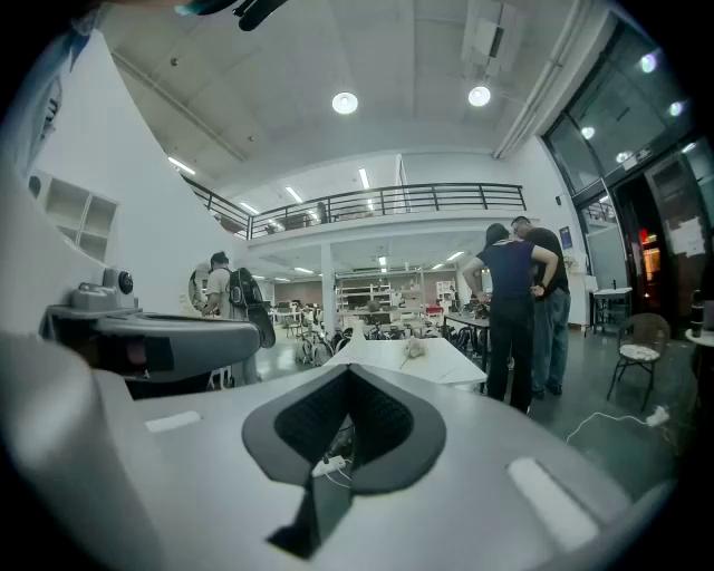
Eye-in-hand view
Along the viewing direction, how far away is pixel column 462, row 187?
(1) 11.2ft (2) 16.0ft
Answer:
(1)
Along the viewing direction, how far away is pixel column 239, row 145?
(1) 12.0ft (2) 23.0ft
Answer:
(1)
Along the viewing direction, how far away is the flowers at column 415, row 348?
(1) 0.4ft (2) 2.7ft (3) 0.8ft (4) 1.4ft
Answer:
(2)
